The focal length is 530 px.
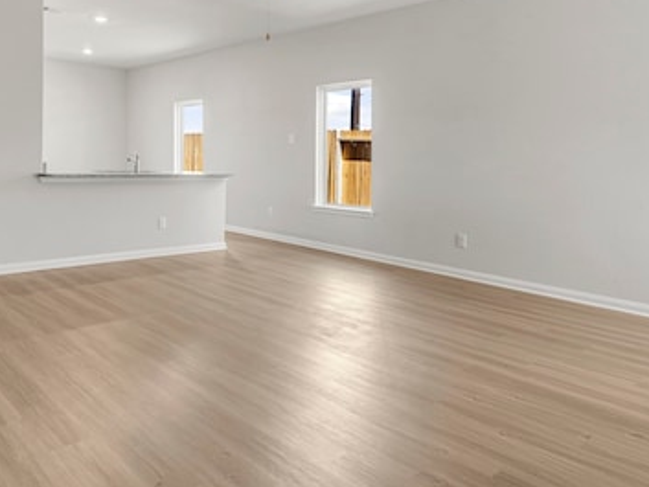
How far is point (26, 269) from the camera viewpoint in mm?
4659

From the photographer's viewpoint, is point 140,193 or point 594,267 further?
point 140,193

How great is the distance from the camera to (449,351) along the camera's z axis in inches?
124

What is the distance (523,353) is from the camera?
318 centimetres

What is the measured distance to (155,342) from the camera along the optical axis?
3.05 m

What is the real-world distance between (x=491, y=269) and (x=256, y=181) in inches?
137

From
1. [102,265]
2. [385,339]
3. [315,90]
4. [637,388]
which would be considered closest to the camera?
[637,388]

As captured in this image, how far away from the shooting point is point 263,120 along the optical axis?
6.93 meters

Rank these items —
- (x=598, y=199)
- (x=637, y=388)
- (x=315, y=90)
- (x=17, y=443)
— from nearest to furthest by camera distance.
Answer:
(x=17, y=443) → (x=637, y=388) → (x=598, y=199) → (x=315, y=90)

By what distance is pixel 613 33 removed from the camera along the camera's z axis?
13.4 ft

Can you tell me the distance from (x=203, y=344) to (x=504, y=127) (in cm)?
328

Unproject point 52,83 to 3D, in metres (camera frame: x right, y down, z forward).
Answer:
(-4.45, -2.61, 8.15)

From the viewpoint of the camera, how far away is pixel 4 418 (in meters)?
2.11

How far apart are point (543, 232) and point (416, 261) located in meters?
1.31

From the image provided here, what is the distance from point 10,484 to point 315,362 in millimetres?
1503

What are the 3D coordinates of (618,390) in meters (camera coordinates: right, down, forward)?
(1.39, 0.69, 2.74)

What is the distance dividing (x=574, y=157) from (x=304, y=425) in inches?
132

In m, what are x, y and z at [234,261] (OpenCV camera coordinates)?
(-0.95, 0.17, 5.47)

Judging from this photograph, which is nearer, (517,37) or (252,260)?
(517,37)

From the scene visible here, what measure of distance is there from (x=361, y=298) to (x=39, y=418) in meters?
2.56

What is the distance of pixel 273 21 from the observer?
5900 mm

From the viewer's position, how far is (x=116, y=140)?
912cm

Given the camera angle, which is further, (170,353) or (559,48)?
(559,48)
